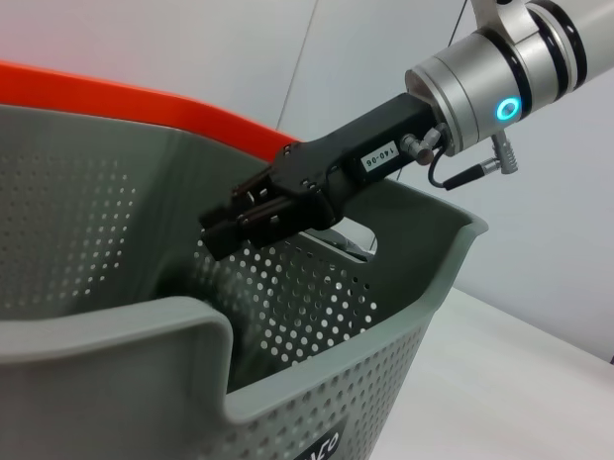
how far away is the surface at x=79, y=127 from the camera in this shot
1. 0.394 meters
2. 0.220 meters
1
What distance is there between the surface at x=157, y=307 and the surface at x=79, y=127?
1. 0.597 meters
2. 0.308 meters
2
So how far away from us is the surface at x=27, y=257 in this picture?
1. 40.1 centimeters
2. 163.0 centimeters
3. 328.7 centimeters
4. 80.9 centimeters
1
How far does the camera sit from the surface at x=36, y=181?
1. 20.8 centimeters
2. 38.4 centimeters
2
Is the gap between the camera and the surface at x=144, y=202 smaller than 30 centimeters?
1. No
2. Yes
1
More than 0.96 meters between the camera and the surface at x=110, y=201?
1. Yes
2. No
2
